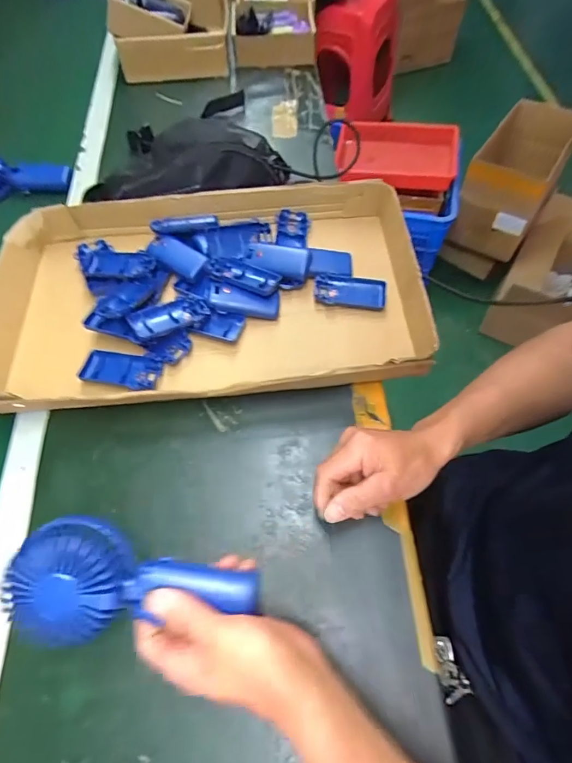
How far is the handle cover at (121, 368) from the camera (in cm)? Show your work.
Opposite edges: (83, 365), (161, 376)
Actual span ≈ 9.5 cm
Span in pixels = √((161 - 83)² + (376 - 365)²) = 79 px
Focal length ≈ 420 px
Distance = focal length · actual span / span in pixels = 420 · 9.5 / 79 = 50.5 cm
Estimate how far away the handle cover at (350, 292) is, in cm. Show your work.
Opposite edges: (314, 289), (386, 296)
Actual span ≈ 9.5 cm
Span in pixels = √((386 - 314)² + (296 - 289)²) = 72 px
Distance = focal length · actual span / span in pixels = 420 · 9.5 / 72 = 55.4 cm
